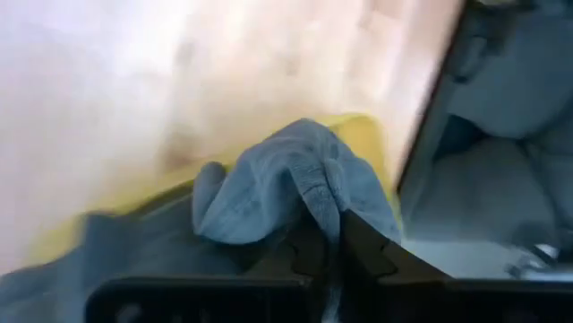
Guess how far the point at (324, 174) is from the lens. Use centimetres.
9.7 cm
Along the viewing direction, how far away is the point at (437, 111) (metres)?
0.306 m
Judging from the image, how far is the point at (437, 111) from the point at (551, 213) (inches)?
15.4 in
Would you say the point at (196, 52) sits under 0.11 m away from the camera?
no
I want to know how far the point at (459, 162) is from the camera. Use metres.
0.546 m
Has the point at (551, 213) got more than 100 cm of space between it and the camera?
no
